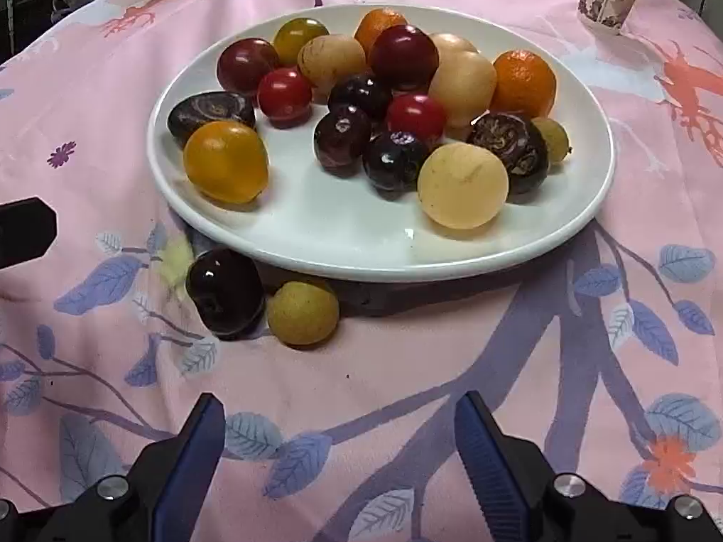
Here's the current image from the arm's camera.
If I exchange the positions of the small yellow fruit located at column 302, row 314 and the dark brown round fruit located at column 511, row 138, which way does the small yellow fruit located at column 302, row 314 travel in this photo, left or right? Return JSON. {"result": "right"}
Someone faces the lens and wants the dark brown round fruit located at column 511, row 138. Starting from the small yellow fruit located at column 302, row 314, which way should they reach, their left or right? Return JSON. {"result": "left"}
